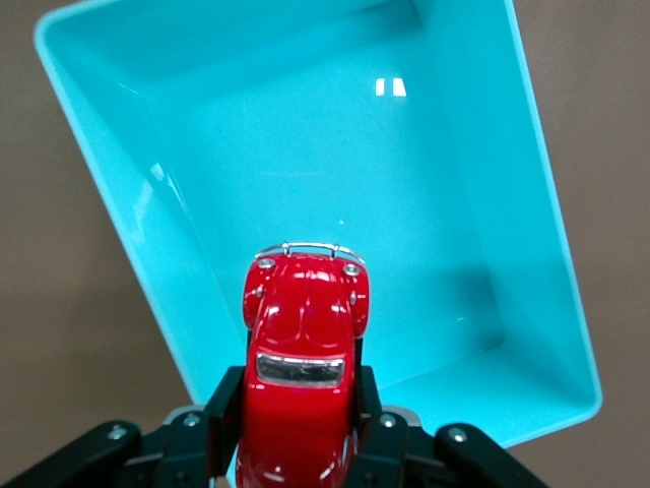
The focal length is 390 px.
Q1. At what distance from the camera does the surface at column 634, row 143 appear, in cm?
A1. 33.3 centimeters

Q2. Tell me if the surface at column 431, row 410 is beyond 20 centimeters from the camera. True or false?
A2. true

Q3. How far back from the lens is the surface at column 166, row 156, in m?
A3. 0.302 meters

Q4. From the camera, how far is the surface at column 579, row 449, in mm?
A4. 379 millimeters

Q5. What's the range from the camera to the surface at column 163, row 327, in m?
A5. 0.225 meters

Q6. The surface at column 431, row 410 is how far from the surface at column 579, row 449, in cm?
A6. 19.1 centimeters

